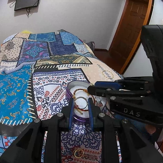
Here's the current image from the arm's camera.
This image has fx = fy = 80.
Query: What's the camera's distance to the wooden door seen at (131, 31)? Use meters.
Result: 1.192
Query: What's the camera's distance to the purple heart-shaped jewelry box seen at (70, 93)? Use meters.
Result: 0.152
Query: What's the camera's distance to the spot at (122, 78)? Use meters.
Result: 0.313
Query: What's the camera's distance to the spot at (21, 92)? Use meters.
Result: 0.157
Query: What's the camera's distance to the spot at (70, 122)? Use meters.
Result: 0.071
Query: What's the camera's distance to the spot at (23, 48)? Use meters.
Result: 0.367
